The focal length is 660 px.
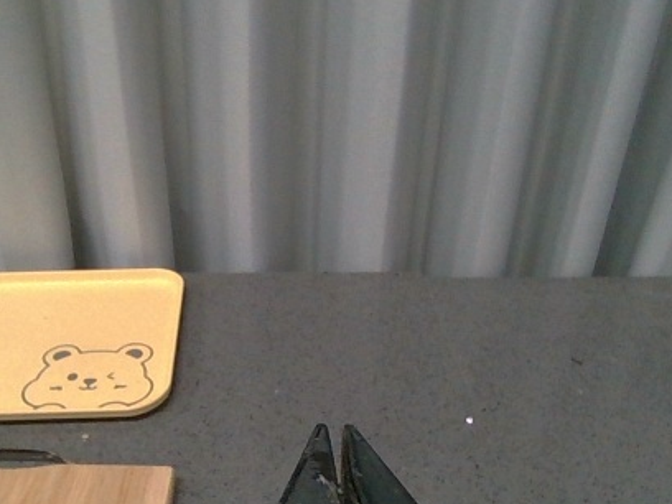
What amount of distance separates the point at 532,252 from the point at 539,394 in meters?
0.252

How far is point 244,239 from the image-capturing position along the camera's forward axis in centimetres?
72.2

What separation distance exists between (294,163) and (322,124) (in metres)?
0.053

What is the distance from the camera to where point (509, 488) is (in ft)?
1.485

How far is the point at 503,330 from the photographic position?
2.102 feet

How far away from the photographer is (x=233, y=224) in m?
0.720

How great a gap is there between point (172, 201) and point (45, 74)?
18.2cm

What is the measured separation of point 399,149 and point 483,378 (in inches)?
9.76

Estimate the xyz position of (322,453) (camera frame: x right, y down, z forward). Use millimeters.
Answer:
(-2, 28, 91)

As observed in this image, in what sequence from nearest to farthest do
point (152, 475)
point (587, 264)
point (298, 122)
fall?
point (152, 475) → point (298, 122) → point (587, 264)

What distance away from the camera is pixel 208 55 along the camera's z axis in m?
0.647

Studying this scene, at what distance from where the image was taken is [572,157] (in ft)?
2.327

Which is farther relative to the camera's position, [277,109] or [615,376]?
[277,109]

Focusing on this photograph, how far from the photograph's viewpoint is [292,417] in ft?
1.655

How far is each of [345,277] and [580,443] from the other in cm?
30.6

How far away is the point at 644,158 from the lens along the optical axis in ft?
2.368

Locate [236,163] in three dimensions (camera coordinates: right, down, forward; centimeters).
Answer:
(-10.5, -9.2, 68.6)

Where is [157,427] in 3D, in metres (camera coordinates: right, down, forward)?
(-0.137, 0.134, 0.484)

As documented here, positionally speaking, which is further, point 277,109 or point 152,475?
point 277,109

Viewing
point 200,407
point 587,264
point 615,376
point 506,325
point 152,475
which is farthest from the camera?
point 587,264

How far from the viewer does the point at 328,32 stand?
652mm

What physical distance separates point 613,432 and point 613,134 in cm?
30.3

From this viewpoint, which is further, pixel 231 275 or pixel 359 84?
pixel 231 275
